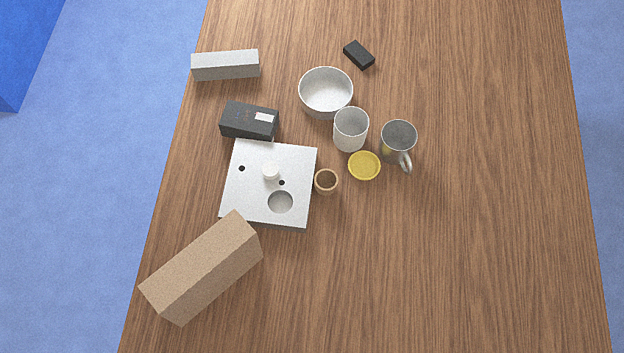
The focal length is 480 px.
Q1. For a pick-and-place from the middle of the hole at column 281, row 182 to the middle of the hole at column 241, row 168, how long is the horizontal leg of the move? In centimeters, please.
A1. 9.0 cm

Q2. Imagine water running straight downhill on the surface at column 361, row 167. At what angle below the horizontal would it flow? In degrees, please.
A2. 0 deg

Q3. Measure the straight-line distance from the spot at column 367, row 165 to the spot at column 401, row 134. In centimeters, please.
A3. 10.2 cm

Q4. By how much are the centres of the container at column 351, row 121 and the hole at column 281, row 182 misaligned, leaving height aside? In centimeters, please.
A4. 19.1 cm

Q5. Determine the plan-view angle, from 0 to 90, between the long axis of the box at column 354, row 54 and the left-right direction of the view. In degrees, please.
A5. 51 deg

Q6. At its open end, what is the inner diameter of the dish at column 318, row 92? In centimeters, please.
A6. 12.0 cm

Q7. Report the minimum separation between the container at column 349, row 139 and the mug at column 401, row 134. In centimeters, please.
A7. 2.8 cm

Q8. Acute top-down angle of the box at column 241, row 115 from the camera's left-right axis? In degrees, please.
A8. 14 deg

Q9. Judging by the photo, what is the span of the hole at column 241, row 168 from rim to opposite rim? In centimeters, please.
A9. 1.4 cm

